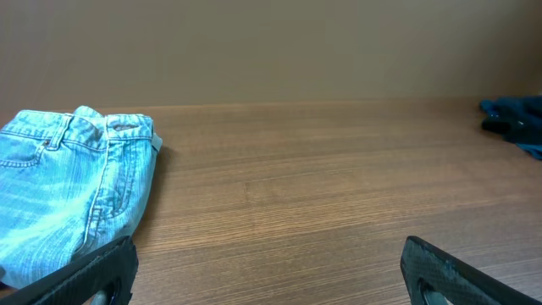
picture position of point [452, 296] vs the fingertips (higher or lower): Lower
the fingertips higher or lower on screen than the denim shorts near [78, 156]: Lower
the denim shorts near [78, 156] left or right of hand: Left
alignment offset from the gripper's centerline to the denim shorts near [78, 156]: Left by 0.238 m, down by 0.079 m
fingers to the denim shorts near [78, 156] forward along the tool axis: 0.227 m
